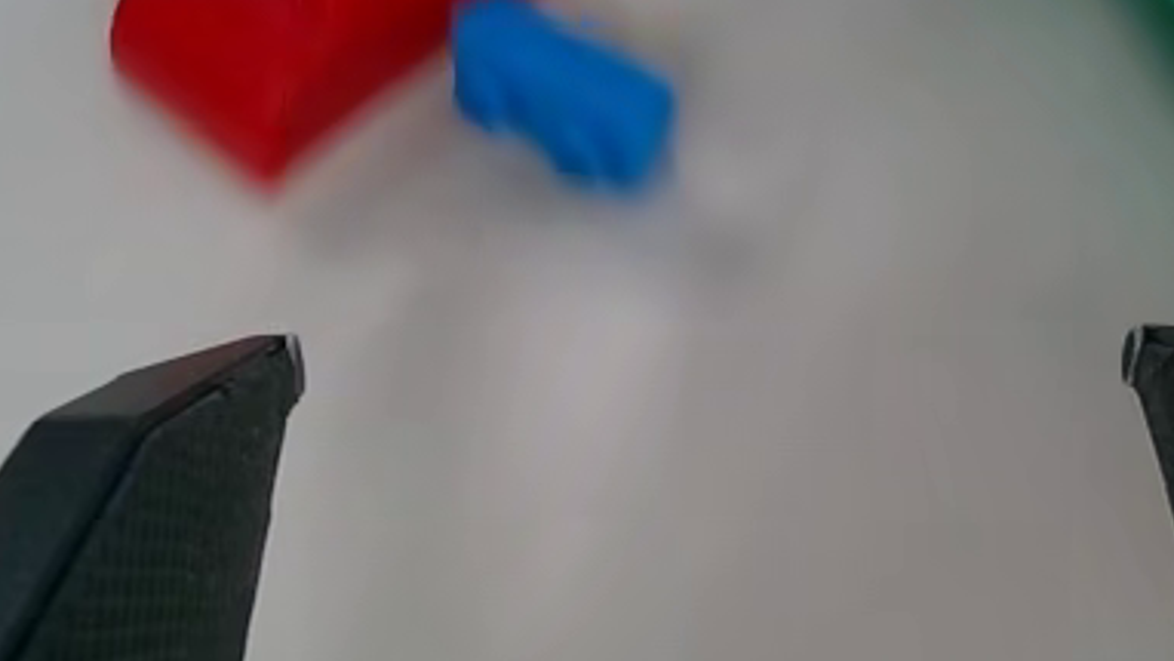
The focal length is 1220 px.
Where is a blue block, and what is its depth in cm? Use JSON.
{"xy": [539, 81], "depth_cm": 16.6}
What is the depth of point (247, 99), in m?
0.157
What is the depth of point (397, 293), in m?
0.170
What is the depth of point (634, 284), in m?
0.171
